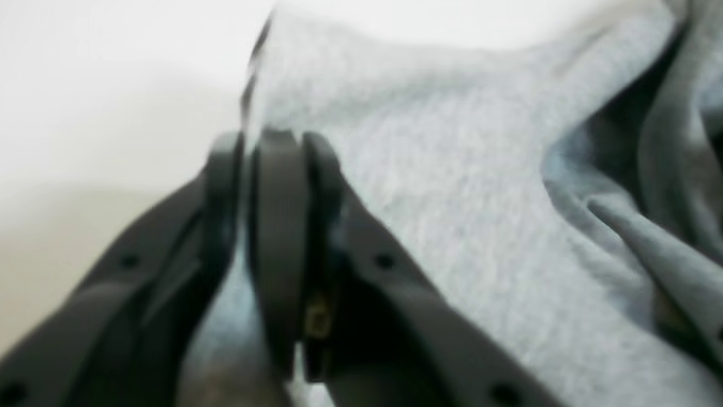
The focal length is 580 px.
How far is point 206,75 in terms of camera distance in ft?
1.010

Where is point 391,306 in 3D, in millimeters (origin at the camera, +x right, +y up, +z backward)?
(4, -14, -79)

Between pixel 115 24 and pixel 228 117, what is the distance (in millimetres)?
105

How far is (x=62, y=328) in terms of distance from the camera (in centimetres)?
6.6

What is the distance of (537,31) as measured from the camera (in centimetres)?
31.6

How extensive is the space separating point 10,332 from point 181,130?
0.127m

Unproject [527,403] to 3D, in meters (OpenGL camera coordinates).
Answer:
(0.017, -0.021, -0.065)

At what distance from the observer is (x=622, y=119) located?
0.891 ft

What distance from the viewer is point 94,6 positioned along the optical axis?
1.104ft

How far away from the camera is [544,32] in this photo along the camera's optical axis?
316 millimetres

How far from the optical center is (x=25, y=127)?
0.296 m

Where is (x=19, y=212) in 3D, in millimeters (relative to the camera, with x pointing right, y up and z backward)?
(-173, -5, -272)

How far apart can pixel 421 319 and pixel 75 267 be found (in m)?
0.231

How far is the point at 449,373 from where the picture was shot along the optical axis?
67mm

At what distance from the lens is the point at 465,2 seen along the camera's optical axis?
12.80 inches
